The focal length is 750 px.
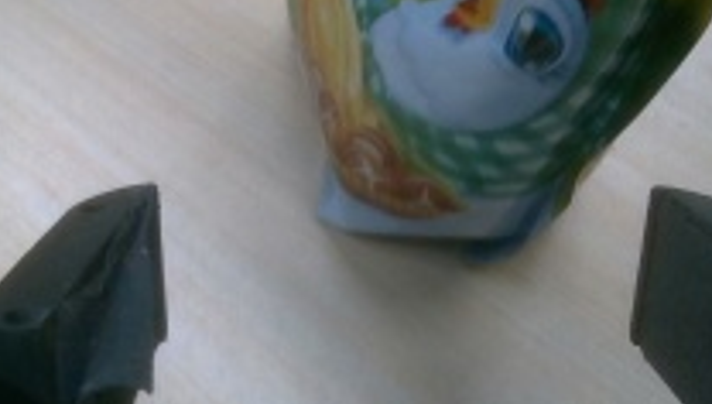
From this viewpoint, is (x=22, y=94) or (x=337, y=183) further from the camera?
(x=22, y=94)

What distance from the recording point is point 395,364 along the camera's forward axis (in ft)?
0.516

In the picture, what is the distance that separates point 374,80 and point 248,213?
0.177 feet

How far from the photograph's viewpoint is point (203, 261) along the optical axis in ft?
0.546

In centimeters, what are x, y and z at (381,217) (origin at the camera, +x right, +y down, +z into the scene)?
(0.5, 0.3, 15.8)

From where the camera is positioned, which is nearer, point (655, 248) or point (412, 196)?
point (655, 248)

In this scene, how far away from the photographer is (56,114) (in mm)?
185

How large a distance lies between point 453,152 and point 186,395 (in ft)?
0.234

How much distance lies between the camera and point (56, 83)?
0.625 ft

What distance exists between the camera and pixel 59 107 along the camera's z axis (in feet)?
0.611

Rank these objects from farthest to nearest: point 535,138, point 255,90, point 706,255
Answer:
1. point 255,90
2. point 535,138
3. point 706,255

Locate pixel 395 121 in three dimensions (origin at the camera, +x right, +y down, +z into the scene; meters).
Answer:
(0.007, -0.015, 0.137)

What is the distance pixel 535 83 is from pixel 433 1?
2.5cm

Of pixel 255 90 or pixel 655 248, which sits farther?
pixel 255 90

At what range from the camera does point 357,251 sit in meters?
0.173

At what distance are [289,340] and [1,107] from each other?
9.6 cm

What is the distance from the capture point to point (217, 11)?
0.696ft

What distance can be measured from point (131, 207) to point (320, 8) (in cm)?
7.7

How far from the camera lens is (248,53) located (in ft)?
0.672

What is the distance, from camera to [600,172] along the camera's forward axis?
19.5cm

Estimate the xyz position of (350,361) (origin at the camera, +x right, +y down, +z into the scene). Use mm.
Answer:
(-1, 33, 157)

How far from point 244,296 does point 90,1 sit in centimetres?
10.4

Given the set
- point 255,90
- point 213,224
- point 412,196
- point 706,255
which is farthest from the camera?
point 255,90
